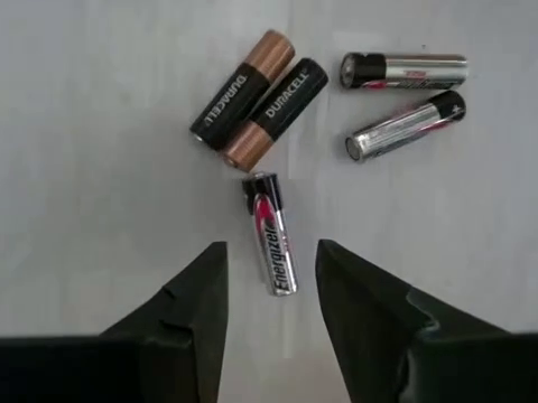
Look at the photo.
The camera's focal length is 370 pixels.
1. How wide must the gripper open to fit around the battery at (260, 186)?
0.012m
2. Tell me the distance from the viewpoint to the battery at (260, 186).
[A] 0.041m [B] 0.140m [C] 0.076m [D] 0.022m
B
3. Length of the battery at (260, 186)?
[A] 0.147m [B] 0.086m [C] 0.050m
C
